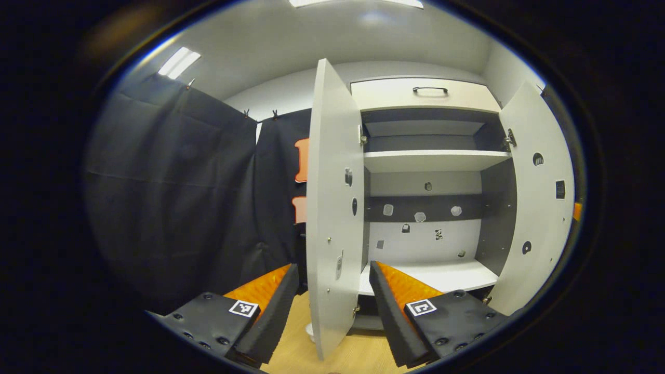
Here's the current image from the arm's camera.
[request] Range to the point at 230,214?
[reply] Estimated at 80.5 cm.
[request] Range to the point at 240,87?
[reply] Estimated at 177.4 cm.
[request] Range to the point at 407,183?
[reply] Estimated at 60.2 cm.
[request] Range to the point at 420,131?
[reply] Estimated at 54.8 cm.
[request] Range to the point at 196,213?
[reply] Estimated at 61.0 cm.
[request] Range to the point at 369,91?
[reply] Estimated at 44.5 cm.
